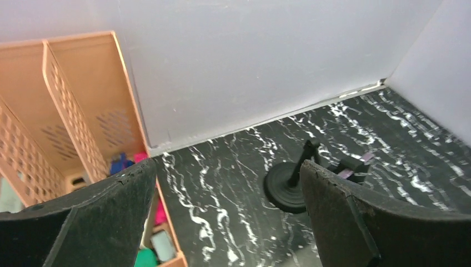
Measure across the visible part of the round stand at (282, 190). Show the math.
True span ≈ 10.2 cm
Opposite edges: (277, 164), (287, 212)
Span in the image = √((287 − 277)² + (212 − 164)²) = 49 px
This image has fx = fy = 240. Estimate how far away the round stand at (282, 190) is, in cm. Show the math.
Depth = focal length × true span / span in the image = 240 × 10.2 / 49 = 50.0 cm
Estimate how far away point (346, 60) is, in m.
0.633
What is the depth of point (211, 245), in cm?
41.3
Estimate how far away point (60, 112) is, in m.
0.269
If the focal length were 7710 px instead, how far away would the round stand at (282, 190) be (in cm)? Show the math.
Depth = focal length × true span / span in the image = 7710 × 10.2 / 49 = 1604.9 cm
